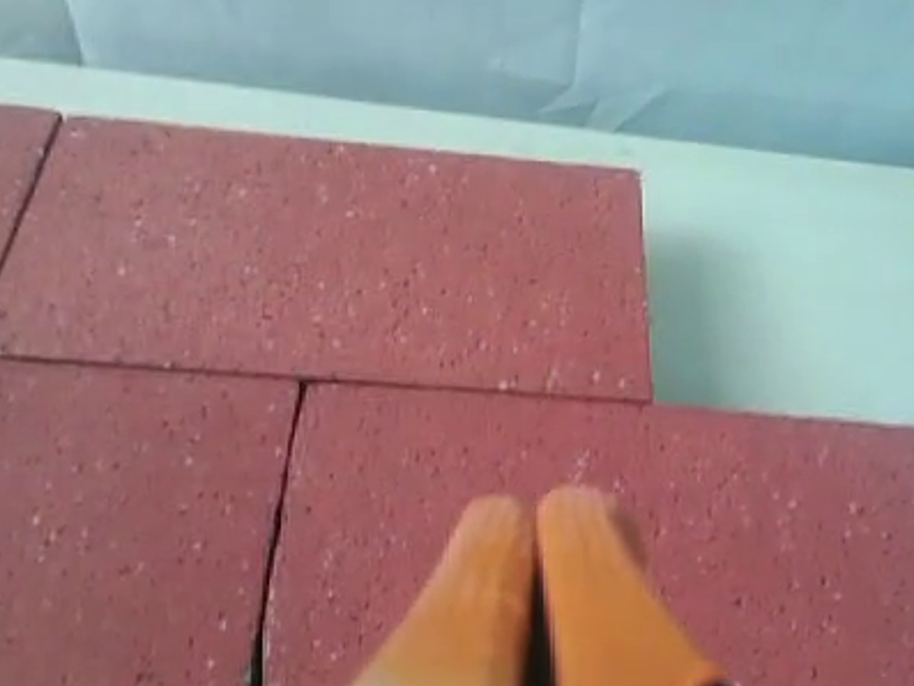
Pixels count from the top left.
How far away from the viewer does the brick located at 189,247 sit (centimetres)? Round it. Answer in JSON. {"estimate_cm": 43}
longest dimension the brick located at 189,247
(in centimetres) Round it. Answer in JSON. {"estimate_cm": 24}
